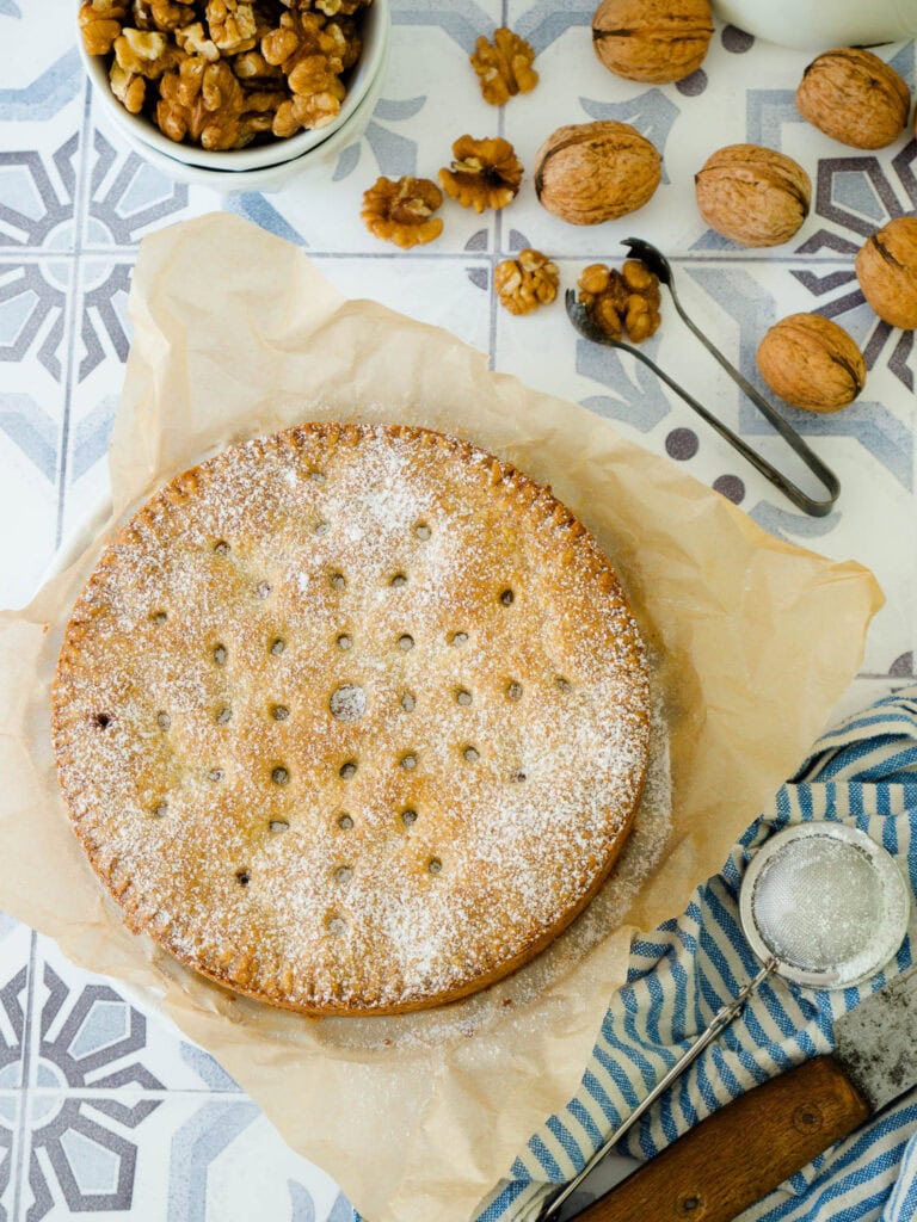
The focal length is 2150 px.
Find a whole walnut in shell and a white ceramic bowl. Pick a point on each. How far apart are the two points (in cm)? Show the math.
Whole walnut in shell: at (596, 171), depth ≈ 79.4 cm
White ceramic bowl: at (271, 171), depth ≈ 78.5 cm
Gap across the image ≈ 11.9 cm
Depth gap = 79.4 - 78.5 = 0.9 cm
Straight-line distance = √(gap across the image² + depth gap²) = √(11.9² + 0.9²) = 11.9 cm
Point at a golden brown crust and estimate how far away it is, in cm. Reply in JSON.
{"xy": [351, 717], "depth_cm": 72.6}
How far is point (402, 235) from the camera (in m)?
0.814
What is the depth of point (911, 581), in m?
0.805
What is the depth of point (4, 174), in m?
0.844
